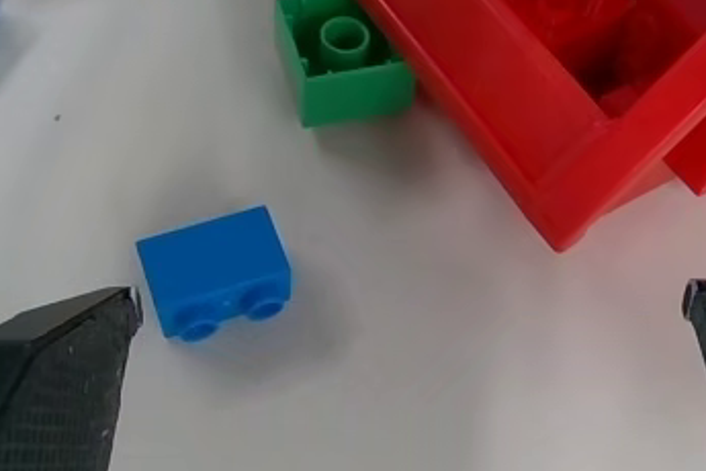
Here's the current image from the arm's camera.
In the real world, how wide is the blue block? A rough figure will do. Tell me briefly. Width-wise, the blue block comes in at 1 inch.
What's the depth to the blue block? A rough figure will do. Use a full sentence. The image puts the blue block at a depth of 7 inches.
